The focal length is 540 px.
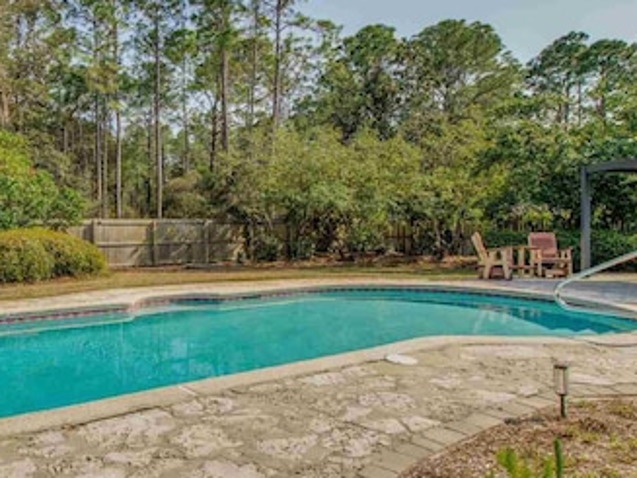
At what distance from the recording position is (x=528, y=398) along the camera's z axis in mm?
4106

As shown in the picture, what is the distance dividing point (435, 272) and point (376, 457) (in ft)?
37.1

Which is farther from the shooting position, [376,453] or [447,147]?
[447,147]

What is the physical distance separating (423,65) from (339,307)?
19.5 meters

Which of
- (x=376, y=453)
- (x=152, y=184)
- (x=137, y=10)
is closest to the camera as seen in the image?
(x=376, y=453)

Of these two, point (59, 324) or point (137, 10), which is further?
point (137, 10)

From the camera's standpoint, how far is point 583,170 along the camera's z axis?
12155mm

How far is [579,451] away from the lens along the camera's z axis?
3120mm

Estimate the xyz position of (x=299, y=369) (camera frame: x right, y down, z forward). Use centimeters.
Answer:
(-20, 109, 453)

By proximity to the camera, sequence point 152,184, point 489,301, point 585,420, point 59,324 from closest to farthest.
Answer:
point 585,420, point 59,324, point 489,301, point 152,184

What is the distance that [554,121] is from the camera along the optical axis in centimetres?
1780

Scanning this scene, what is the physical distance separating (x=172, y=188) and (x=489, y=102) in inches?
618

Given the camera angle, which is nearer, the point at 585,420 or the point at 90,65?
the point at 585,420

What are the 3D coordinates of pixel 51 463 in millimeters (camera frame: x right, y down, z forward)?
(-1387, 1167, 2556)

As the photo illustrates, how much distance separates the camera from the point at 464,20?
2742 centimetres

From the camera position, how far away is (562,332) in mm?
8439

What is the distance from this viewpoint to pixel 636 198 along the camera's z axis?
14.2m

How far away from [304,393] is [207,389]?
2.35ft

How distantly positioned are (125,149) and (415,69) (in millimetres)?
15760

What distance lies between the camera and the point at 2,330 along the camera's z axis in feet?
23.1

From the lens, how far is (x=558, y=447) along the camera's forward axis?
224cm

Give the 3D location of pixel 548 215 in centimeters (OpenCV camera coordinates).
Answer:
(576, -61, 1557)

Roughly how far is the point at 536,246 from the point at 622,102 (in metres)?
4.84
